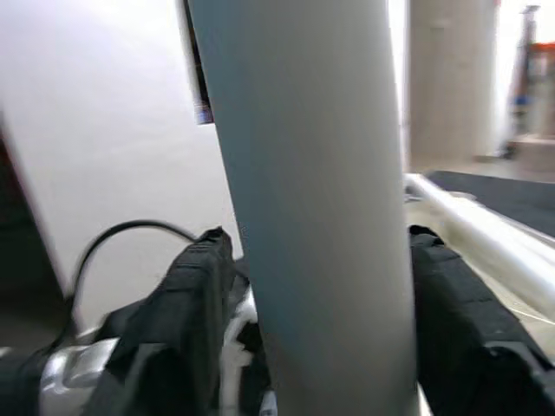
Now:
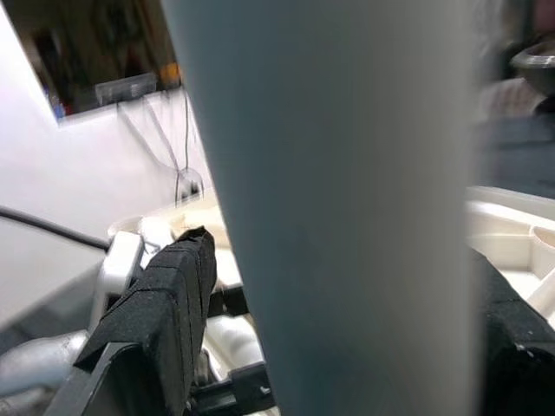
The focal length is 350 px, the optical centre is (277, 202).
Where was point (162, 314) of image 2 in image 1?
on the gripper
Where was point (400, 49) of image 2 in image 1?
out of view
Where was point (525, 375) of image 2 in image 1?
on the gripper
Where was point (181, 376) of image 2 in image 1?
on the gripper
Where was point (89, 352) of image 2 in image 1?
on the gripper
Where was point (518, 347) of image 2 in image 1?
on the gripper
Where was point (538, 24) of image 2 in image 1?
out of view
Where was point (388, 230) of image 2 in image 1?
out of view
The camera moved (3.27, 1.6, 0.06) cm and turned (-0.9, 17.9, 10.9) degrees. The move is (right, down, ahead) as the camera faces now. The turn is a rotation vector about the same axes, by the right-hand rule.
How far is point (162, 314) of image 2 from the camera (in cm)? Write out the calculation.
In image 1: it moves with the camera, so can't triangulate
Depth by eye: about 6.6 cm
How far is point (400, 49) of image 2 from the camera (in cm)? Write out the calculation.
In image 1: out of view, so can't triangulate
Depth by eye: about 4.3 cm
